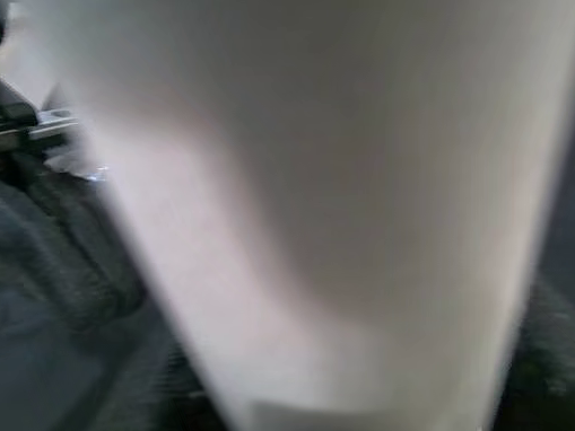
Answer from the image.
- What's the depth of the leg at <324, 164> in this frame? (Unit: inches) Leave out the unit.
= 1.9
- Along the viewing direction, how far away is point <9, 121>? (Unit: inches) Leave out the unit.
= 7.1
- distance from camera to point <183, 148>? (Unit: inches) Leave out the unit.
= 2.0
- What's the camera depth reading for point <174, 141>? (Unit: inches) Leave out the unit.
= 2.0
- Is point <502, 116> nearer the camera than point <202, 369>, or is it the reverse?
= point <502, 116>
- What's the 3D distance point <202, 369> to the leg at <324, 164>? (Unit: inches) Leave out the unit.
= 1.5
- Are the camera and point <215, 299> separated by more than 3 inches?
= No.
- Estimate how far from the lens point <526, 376> is. (Unit: inches) Leave out the unit.
= 2.5
